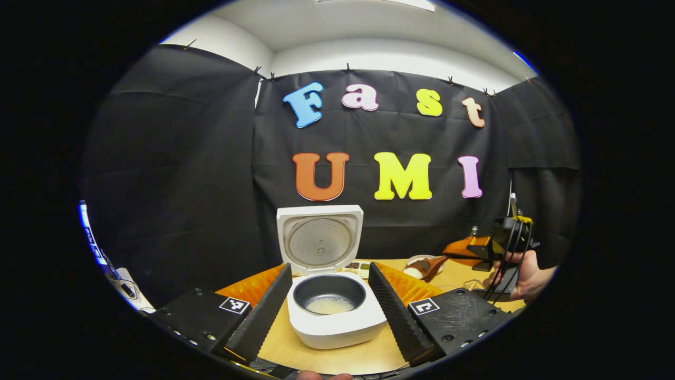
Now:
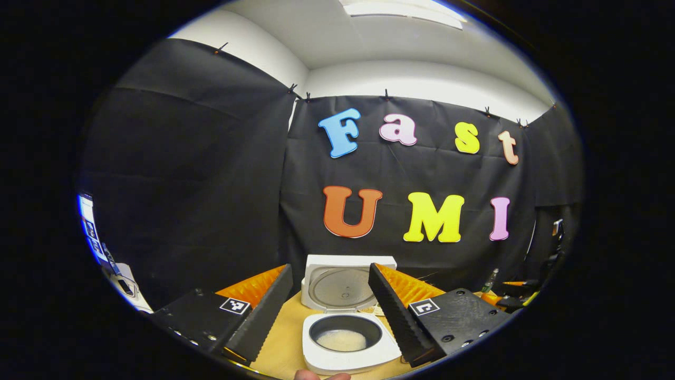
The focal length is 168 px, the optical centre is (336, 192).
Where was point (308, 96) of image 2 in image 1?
[272, 75]
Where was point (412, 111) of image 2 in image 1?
[373, 81]
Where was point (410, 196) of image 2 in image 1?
[376, 156]
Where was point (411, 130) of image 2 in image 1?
[372, 97]
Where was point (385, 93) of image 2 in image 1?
[346, 66]
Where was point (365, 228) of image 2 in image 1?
[336, 190]
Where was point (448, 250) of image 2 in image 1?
[422, 208]
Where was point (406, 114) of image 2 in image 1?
[367, 84]
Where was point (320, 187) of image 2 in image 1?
[290, 156]
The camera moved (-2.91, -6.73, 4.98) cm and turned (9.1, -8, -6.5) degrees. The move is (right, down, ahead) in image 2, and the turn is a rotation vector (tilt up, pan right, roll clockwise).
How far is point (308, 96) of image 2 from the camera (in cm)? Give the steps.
Match in image 1: (272, 75)
Lens distortion: too large to triangulate
Depth ≈ 101.4 cm
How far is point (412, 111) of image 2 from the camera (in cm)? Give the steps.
Match in image 1: (373, 81)
Lens distortion: too large to triangulate
Depth ≈ 86.3 cm
